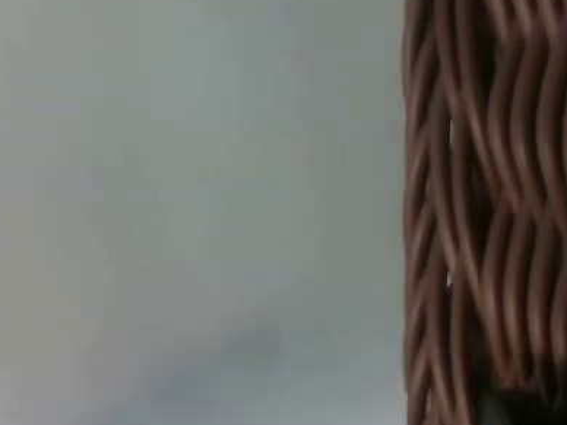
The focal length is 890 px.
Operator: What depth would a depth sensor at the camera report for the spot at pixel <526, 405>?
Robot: 0.12 metres
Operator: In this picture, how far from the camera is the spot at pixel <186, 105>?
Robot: 0.27 metres
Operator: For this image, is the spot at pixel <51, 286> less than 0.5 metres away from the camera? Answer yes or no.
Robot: yes
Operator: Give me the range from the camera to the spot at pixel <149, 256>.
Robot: 0.27 metres
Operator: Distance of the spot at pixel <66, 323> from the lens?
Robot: 0.26 metres
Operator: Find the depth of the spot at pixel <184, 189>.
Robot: 0.27 metres
